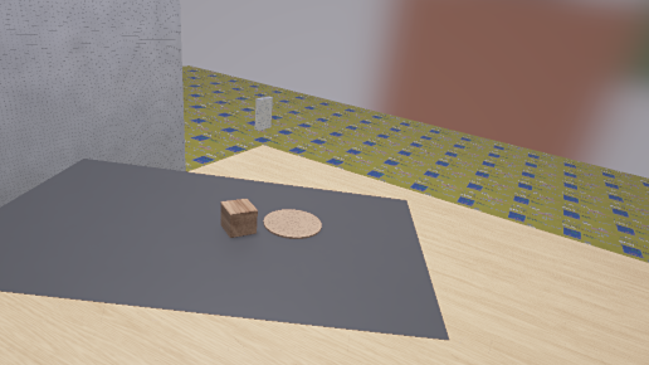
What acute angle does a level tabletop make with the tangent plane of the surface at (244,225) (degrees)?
90°
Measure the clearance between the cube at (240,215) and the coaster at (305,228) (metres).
0.021 meters
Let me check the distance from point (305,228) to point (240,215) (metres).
0.115 meters
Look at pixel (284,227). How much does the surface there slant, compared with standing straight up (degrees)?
90°
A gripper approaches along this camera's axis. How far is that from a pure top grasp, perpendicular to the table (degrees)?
68°
